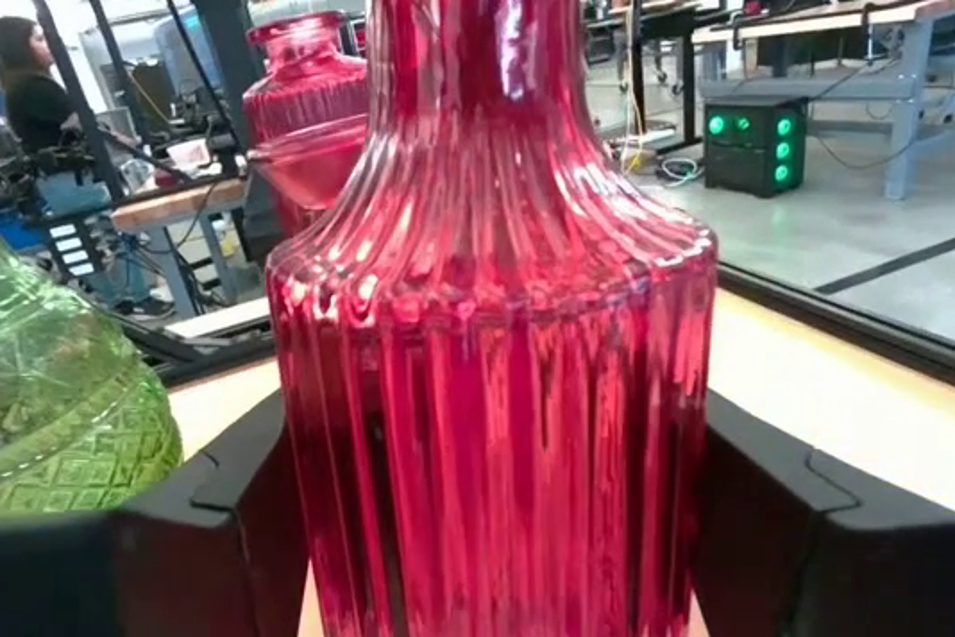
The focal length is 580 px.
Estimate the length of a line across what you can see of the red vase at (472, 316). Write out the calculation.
Real size ≈ 5.6 cm
Edges: (274, 316), (709, 316)
Size in the image = 709 - 274 = 435 px
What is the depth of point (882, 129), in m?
2.81
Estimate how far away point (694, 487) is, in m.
0.08
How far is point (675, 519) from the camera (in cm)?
7.7
